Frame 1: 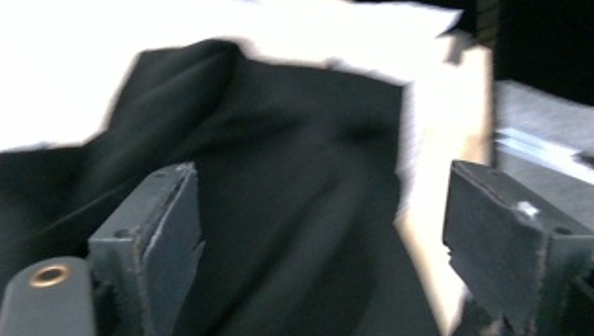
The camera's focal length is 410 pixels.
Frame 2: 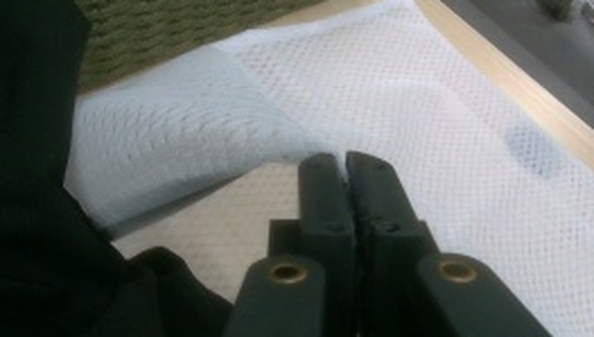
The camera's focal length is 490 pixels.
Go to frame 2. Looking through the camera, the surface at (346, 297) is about 82 mm away.
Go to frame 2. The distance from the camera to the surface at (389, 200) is 94 mm.
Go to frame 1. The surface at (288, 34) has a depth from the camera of 364 mm.
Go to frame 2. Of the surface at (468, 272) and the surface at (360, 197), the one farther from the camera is the surface at (360, 197).
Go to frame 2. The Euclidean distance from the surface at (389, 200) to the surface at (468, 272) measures 24 mm.
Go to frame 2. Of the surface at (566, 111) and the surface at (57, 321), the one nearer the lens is the surface at (57, 321).
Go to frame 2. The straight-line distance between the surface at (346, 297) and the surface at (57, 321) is 136 mm.
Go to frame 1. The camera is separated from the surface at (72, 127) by 278 mm.
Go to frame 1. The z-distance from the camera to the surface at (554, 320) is 72 mm.
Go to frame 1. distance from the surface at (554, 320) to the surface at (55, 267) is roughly 85 mm
